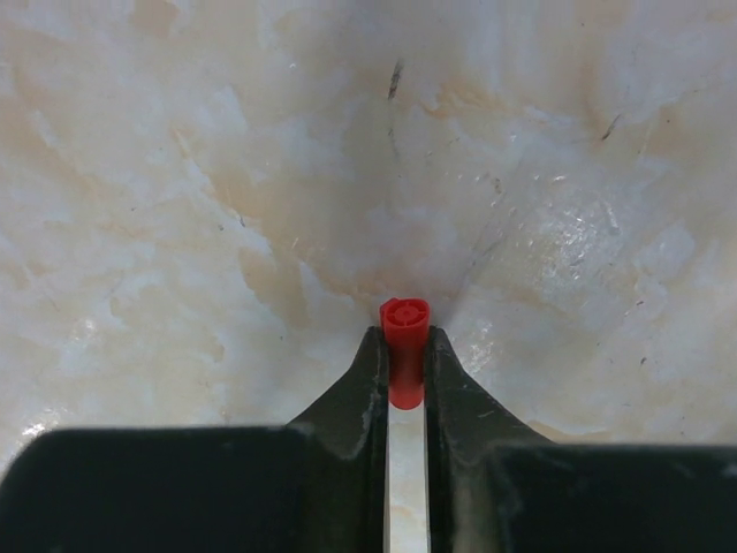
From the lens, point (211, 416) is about 17 cm away.
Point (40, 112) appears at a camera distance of 13 cm.
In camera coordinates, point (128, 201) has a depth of 14 cm.
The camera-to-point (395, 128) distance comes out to 13 cm.
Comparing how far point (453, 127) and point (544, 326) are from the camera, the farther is point (544, 326).
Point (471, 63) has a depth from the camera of 12 cm.
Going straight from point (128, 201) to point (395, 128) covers 8 cm.
